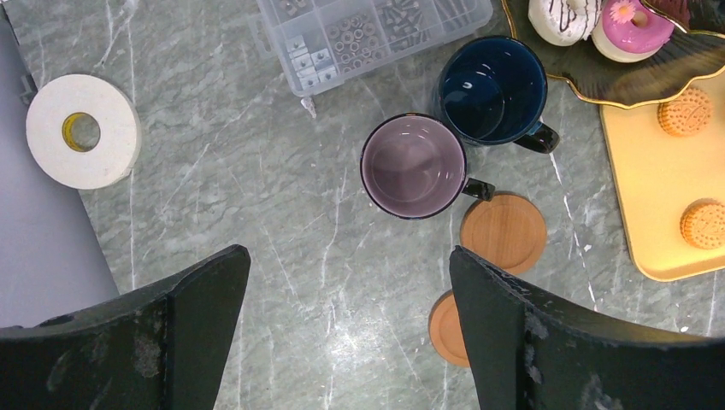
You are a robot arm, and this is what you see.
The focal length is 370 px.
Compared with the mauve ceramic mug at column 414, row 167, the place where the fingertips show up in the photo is lower.
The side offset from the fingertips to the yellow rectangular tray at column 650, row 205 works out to 31.1 centimetres to the right.
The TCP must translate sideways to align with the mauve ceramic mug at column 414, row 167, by 5.9 centimetres to the right.
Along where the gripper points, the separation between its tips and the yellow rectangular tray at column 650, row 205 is 16.9 centimetres.
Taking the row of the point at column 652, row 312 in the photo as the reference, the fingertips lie above it.
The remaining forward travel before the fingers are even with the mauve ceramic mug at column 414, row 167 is 19.8 centimetres.
